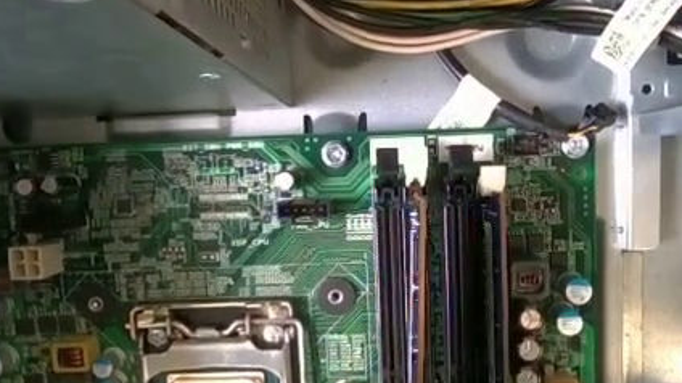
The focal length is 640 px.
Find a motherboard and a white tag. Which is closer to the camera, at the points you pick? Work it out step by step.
Motherboard: pixel (97, 330), depth ≈ 19.9 cm
White tag: pixel (653, 0), depth ≈ 15.9 cm
Comparison: 15.9 < 19.9
Answer: white tag
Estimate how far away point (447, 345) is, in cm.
17.5
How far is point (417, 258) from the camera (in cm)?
16.9
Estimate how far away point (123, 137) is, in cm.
19.9
